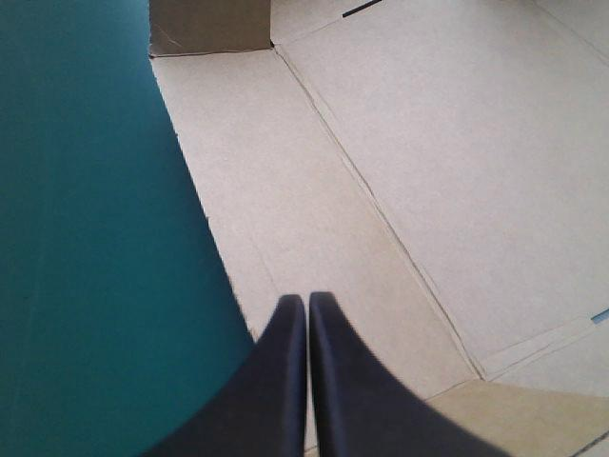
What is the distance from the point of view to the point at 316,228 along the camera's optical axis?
0.278 metres

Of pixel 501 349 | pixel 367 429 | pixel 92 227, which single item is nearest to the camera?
pixel 367 429

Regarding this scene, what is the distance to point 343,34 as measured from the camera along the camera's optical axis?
0.355 m

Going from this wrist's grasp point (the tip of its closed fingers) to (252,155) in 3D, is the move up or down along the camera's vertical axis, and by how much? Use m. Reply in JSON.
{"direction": "up", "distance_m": 0.064}

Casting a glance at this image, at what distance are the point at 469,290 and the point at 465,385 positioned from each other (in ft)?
0.156

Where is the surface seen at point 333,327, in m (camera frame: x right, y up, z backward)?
(0.007, -0.025, -0.095)

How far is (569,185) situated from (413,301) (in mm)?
109

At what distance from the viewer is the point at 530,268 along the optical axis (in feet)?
0.805

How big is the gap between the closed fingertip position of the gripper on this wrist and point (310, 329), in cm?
2.3

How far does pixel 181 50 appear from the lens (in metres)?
0.358

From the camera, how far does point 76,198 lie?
334 millimetres

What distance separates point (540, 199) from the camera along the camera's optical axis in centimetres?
26.2

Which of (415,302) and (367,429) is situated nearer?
(367,429)

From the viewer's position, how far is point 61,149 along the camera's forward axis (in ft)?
1.187

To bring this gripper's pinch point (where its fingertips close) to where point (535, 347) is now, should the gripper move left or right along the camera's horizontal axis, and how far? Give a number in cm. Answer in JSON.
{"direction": "right", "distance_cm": 11.1}

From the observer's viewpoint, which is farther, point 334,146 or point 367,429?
point 334,146

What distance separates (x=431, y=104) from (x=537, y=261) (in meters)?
0.119

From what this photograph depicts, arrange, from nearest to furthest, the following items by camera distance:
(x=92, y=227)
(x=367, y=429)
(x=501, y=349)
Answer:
(x=367, y=429), (x=501, y=349), (x=92, y=227)

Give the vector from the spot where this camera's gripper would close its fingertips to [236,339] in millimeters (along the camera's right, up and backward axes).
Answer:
(-37, -42, -139)

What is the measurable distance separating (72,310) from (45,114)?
180mm

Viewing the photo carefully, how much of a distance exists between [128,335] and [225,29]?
0.226 metres

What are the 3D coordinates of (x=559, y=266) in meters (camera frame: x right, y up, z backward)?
(0.133, -0.031, -0.243)

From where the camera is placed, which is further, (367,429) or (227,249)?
(227,249)

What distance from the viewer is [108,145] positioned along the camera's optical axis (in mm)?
353

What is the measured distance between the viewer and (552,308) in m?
0.234

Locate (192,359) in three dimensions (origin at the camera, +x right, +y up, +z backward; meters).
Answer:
(-0.059, -0.085, -0.259)

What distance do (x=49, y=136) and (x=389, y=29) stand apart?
27.3 cm
